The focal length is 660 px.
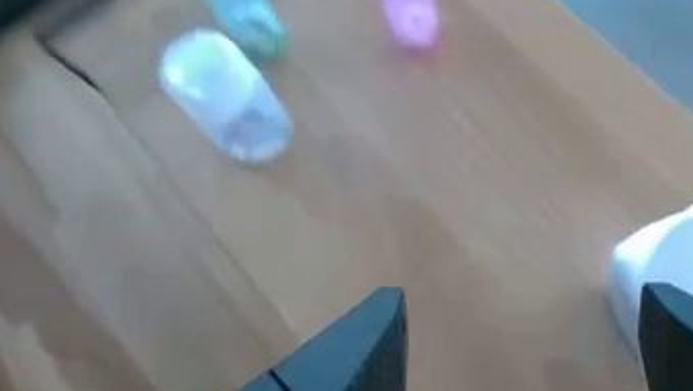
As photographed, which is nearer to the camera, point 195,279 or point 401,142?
point 401,142

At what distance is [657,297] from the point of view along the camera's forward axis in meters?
0.09

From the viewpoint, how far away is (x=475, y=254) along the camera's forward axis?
276 millimetres

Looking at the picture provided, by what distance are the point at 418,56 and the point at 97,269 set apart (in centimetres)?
28.9

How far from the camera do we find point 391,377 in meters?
0.09

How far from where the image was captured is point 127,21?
0.35 metres

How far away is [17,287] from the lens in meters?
0.49

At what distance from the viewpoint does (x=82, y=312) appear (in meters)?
0.48

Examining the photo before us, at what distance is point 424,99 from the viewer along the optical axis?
303 millimetres

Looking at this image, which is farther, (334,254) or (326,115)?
(326,115)

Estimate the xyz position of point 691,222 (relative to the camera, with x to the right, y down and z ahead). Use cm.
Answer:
(10.2, 0.8, 18.2)

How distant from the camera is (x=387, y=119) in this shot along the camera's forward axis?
0.997 feet

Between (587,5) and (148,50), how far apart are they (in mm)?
1300

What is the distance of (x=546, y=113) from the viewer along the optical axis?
288 mm

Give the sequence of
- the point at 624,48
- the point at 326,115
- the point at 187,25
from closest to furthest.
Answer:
the point at 326,115, the point at 187,25, the point at 624,48

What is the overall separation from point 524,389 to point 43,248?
1.217 feet

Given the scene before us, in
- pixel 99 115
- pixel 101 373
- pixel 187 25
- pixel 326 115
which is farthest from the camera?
pixel 99 115

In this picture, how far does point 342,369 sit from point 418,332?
0.20 meters

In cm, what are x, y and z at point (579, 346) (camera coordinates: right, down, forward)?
(9.4, 6.1, 25.4)

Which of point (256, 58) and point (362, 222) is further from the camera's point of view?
point (256, 58)

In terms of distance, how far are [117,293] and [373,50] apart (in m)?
0.26

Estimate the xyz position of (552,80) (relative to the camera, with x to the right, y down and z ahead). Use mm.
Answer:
(95, -53, 293)

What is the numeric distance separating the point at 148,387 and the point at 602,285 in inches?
12.09
